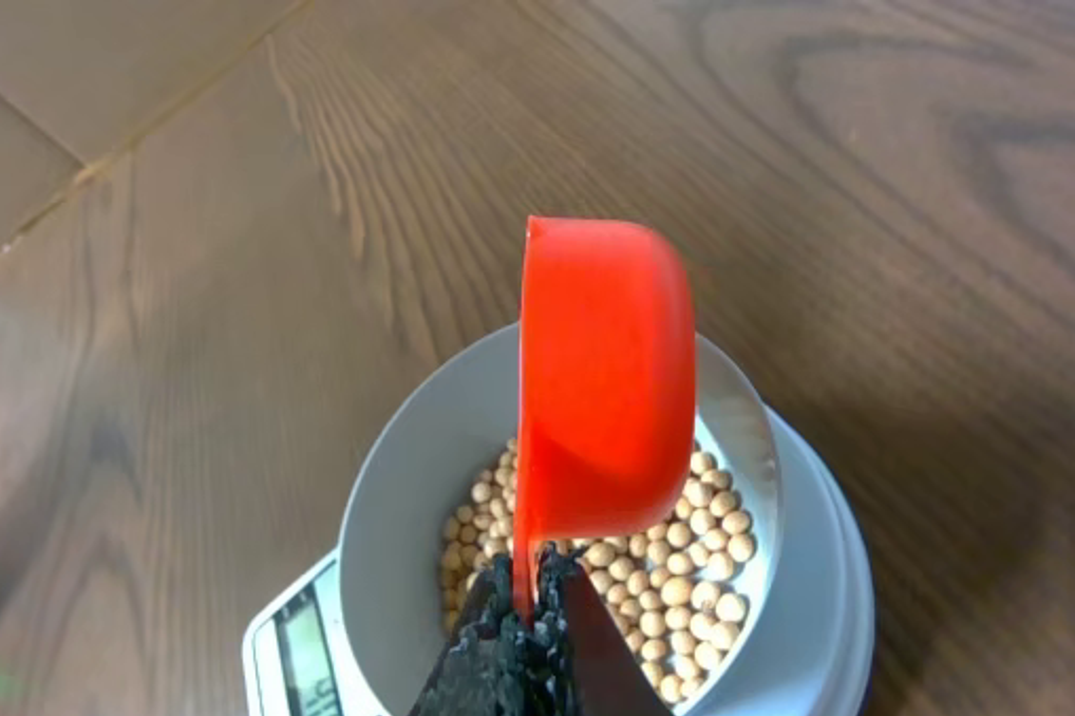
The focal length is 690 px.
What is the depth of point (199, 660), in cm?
31.0
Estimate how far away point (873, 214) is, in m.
0.270
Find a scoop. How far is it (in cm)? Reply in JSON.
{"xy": [609, 324], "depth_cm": 10.0}
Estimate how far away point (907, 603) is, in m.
0.194
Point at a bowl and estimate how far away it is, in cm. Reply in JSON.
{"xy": [455, 423], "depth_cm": 21.8}
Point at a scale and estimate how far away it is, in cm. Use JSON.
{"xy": [778, 710], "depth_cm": 16.2}
